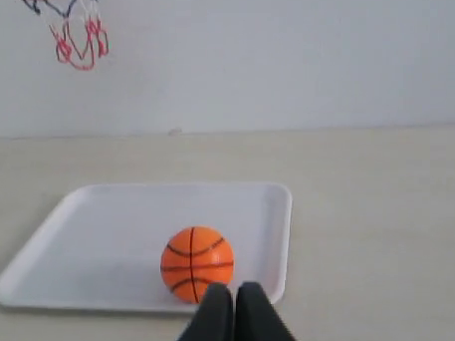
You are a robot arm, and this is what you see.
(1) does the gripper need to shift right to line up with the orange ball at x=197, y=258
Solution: nope
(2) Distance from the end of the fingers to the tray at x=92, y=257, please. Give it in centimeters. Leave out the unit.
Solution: 38.9
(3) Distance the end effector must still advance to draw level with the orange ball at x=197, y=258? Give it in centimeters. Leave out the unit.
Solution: 23.7
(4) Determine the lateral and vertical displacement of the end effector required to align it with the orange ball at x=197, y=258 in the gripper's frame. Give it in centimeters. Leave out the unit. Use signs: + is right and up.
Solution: (-2.8, -11.2)
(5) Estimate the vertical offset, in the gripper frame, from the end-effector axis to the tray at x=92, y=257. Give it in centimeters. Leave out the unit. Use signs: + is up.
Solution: -15.9
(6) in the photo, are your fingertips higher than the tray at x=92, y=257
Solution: nope
